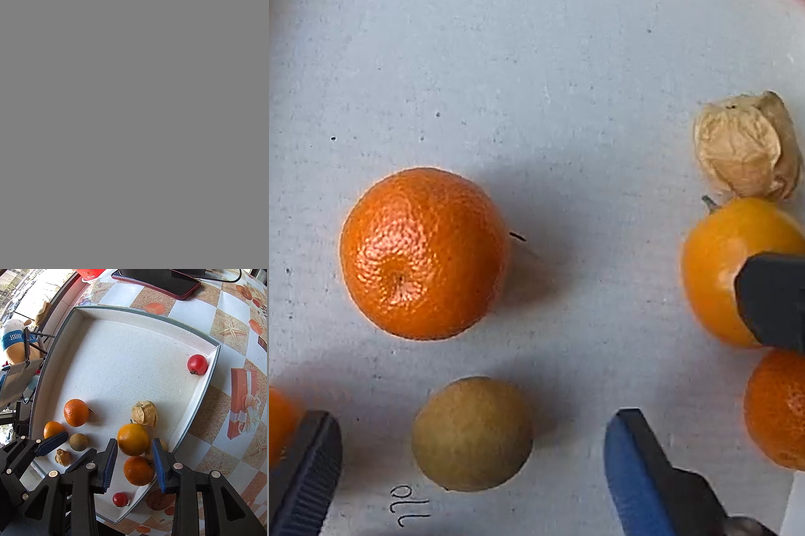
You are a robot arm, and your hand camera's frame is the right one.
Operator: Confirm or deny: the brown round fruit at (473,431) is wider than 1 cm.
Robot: yes
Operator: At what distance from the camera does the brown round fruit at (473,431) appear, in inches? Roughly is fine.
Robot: 5 in
